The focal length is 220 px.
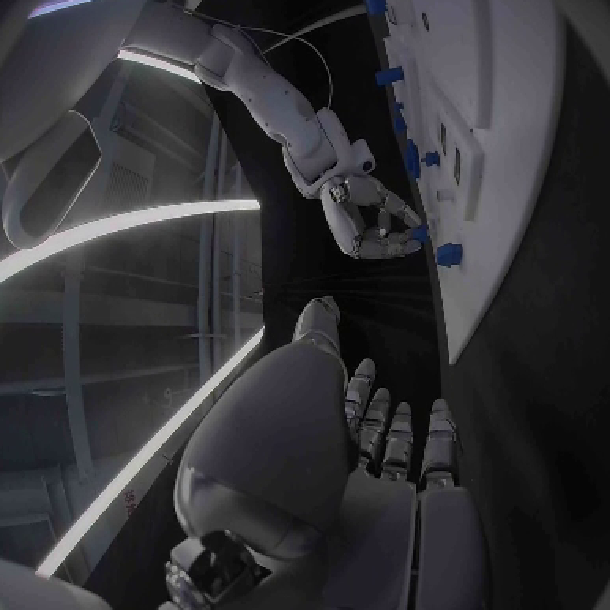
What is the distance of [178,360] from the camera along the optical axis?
6.829 feet

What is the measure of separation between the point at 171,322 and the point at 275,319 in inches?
49.90

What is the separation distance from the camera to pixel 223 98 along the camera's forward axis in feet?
3.064

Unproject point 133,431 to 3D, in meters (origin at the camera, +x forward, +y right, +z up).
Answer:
(1.560, -1.695, -0.943)

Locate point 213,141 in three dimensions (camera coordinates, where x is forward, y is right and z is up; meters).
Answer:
(2.602, -1.265, 1.877)

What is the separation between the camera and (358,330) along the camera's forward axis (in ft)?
3.479

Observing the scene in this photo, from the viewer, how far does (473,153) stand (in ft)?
0.271

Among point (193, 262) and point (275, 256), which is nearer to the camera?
point (275, 256)

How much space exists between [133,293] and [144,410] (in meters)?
0.936

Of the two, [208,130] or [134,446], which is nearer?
[134,446]

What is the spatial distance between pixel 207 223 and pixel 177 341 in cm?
112.0

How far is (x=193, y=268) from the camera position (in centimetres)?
237.0

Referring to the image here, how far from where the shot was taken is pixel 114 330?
4.938 ft

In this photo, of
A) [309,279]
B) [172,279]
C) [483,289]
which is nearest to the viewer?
[483,289]

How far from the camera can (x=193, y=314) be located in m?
2.217

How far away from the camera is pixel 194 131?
103.99 inches

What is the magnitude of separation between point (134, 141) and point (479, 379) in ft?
10.501

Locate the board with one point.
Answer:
(511, 145)
